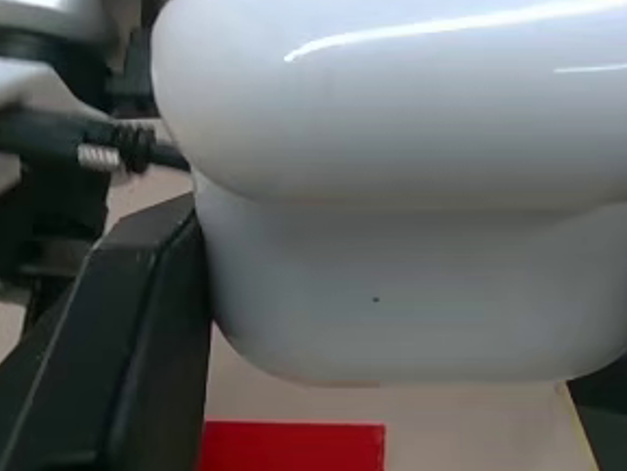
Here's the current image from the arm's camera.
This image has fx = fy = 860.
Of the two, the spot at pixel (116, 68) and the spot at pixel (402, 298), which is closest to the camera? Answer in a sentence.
Looking at the spot at pixel (116, 68) and the spot at pixel (402, 298), what sits nearer the lens is the spot at pixel (402, 298).
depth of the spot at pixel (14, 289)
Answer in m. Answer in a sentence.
The spot at pixel (14, 289) appears at a camera distance of 0.243 m.
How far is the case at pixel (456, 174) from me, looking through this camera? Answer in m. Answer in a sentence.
The distance from the camera to the case at pixel (456, 174) is 0.075 m.
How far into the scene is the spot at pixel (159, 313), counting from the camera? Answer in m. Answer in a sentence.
The distance between the lens and the spot at pixel (159, 313) is 0.077 m.
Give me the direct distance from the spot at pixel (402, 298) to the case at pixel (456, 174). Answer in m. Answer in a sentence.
The direct distance between the spot at pixel (402, 298) and the case at pixel (456, 174) works out to 0.020 m.
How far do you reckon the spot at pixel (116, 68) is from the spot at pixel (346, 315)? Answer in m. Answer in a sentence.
The estimated distance from the spot at pixel (346, 315) to the spot at pixel (116, 68) is 0.197 m.
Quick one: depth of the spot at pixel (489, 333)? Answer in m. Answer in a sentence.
The range from the camera to the spot at pixel (489, 333) is 0.092 m.
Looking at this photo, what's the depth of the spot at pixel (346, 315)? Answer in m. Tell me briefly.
The spot at pixel (346, 315) sits 0.092 m from the camera.
